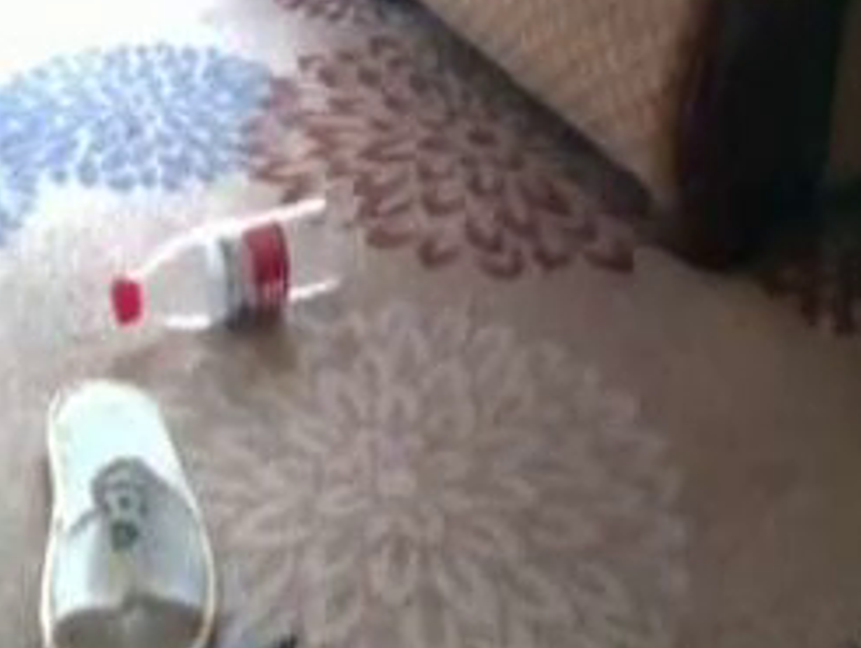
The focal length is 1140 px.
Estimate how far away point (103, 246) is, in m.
1.080
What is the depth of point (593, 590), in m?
0.785
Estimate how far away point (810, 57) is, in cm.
111.6
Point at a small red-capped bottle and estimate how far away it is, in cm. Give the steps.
Position in the image: (215, 274)
Edge pixels: (114, 301), (339, 247)
Apparent size = √((339 - 114)² + (301 - 247)²) = 231 px
Actual size ≈ 20.6 cm
Depth = focal length × actual size / apparent size = 1140 × 20.6 / 231 = 101.7 cm
